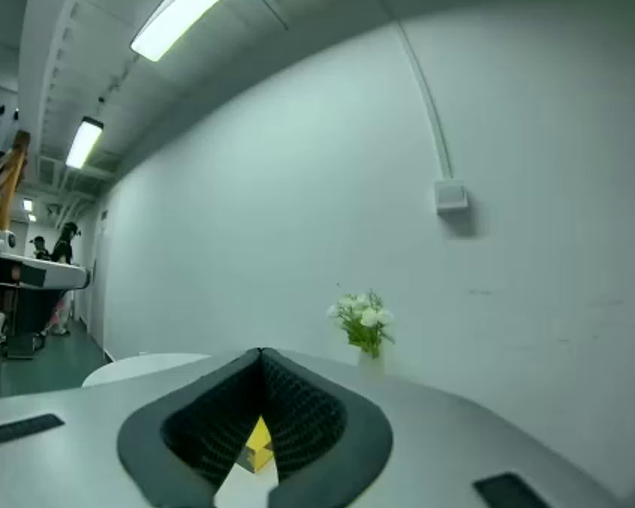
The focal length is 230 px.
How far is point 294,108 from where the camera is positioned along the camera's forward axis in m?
0.93

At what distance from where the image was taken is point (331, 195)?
816mm

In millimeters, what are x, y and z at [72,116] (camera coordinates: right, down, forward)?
(-2340, -1390, 1176)

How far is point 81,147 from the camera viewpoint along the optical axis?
130.5 cm

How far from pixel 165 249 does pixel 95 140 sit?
1.40 meters

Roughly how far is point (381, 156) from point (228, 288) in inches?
33.02

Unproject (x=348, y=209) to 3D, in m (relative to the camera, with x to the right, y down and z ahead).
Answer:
(0.108, -0.154, 0.783)

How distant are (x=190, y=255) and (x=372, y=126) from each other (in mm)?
1104

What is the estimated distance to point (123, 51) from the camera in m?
0.86

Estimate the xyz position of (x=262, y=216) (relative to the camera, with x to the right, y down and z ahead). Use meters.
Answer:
(-0.233, -0.162, 0.945)

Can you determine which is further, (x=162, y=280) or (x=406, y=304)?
(x=162, y=280)

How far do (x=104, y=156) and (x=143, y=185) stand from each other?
4.521ft

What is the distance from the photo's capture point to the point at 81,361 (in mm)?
1583

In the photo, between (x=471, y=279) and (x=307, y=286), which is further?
(x=307, y=286)

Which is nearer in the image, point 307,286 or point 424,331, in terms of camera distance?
point 424,331

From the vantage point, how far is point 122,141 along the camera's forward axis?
183.3 centimetres

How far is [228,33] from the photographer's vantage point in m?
1.02

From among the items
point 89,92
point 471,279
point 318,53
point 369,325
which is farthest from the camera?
point 89,92

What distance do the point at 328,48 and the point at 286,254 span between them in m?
1.02

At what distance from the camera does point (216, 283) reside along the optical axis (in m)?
1.03

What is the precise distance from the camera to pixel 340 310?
0.56 metres

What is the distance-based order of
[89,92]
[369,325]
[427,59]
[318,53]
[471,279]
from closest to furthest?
1. [369,325]
2. [471,279]
3. [427,59]
4. [318,53]
5. [89,92]

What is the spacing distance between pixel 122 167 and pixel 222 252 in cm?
257.3
